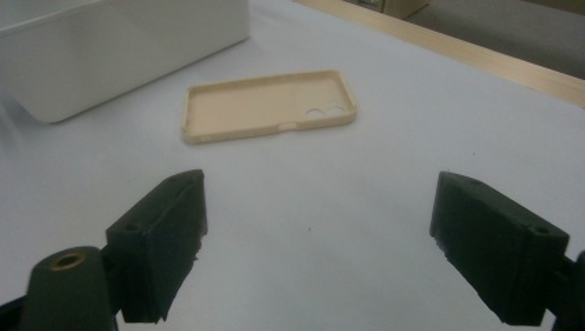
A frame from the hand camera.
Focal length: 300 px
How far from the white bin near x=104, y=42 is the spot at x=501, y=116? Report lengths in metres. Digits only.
0.379

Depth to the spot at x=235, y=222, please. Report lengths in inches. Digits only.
8.7

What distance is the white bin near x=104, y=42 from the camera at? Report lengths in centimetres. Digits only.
28.2

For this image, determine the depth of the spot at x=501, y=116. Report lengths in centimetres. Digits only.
27.5

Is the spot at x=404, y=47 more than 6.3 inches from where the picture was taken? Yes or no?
Yes

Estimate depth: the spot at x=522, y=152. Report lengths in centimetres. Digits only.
24.7

